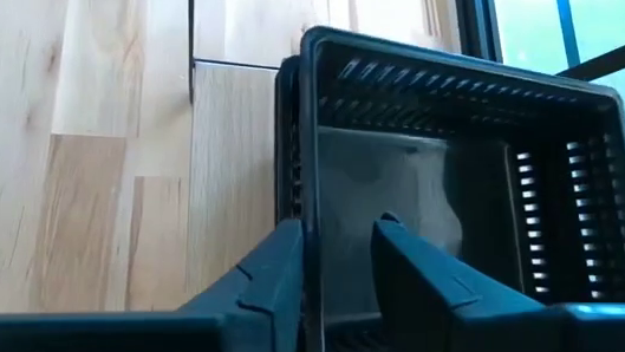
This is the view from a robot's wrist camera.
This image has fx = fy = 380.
The camera's distance to the surface at (541, 119) comes out to 19.1 cm.
Relative to the camera, the surface at (463, 175) sits at a depth of 20.7 cm.
From the viewpoint of this photo, the surface at (80, 302) is 19.4 cm away.
From the lens, the surface at (99, 214) is about 20.3 cm away.
The straight-line distance between the surface at (24, 248) and the surface at (99, 214) is 3.8 cm.
